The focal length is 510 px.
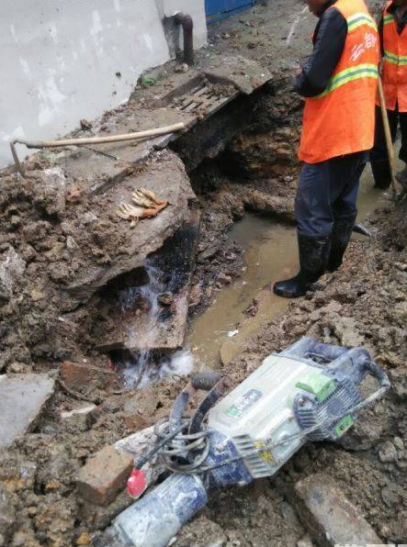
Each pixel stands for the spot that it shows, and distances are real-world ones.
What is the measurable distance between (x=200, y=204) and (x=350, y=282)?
92.8 inches

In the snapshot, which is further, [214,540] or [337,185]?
[337,185]

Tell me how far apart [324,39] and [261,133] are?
2.61m

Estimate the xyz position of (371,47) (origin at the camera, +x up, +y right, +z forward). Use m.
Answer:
(1.46, 1.09, 3.28)

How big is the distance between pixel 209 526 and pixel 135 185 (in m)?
2.88

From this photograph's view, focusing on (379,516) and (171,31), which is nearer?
(379,516)

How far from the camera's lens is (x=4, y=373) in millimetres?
2959

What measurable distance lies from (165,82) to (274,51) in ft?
4.61

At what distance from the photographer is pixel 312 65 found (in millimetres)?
3212

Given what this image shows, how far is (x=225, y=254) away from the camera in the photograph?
5.05m

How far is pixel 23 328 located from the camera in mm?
3238

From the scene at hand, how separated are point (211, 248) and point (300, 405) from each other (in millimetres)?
3174

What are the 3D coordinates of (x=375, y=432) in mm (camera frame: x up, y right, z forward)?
(-699, 753, 2223)

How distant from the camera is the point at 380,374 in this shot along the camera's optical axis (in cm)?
213

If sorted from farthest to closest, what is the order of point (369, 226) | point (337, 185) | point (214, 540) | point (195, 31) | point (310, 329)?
1. point (195, 31)
2. point (369, 226)
3. point (337, 185)
4. point (310, 329)
5. point (214, 540)

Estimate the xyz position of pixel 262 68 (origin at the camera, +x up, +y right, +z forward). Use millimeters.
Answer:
(2218, 635, 5479)

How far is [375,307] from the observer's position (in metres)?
2.84

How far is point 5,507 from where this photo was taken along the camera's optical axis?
6.20 ft

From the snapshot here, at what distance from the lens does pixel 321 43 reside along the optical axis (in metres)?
3.17

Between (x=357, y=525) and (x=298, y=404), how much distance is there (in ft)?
1.76

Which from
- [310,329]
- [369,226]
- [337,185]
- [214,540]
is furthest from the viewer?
[369,226]

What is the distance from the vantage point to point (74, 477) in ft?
6.90

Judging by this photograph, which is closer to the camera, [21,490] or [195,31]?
[21,490]
